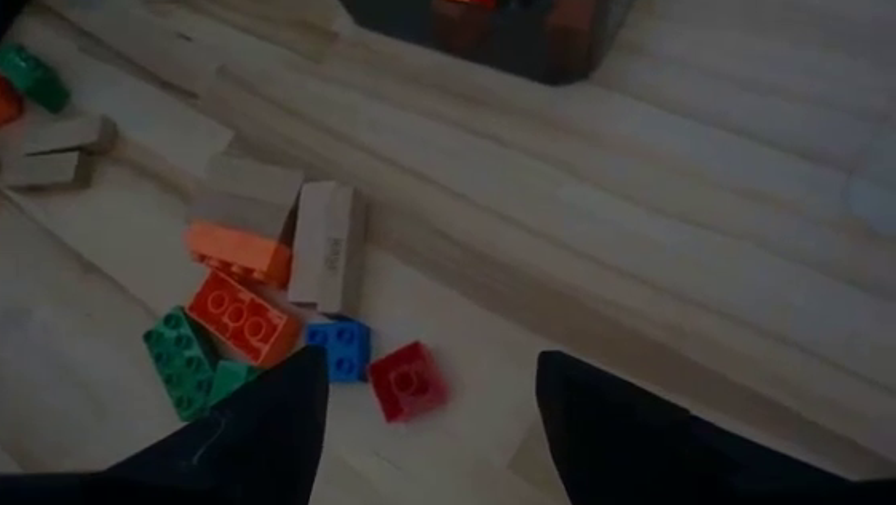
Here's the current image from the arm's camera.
Scrolling through this picture from its upper end, which of the orange brick at (237, 251) or the plain tan wooden block at (56, 170) do you come across first? the plain tan wooden block
In the camera view, does sliding the orange brick at (237, 251) away from the plain tan wooden block at (56, 170) mean moving it left or right? right
Would it be false to say the orange brick at (237, 251) is to the left of the plain tan wooden block at (56, 170) from the camera's view? yes
If a horizontal line sweeps down the photo from its top edge, which would it touch first, the orange brick at (237, 251) or the plain tan wooden block at (56, 170)? the plain tan wooden block
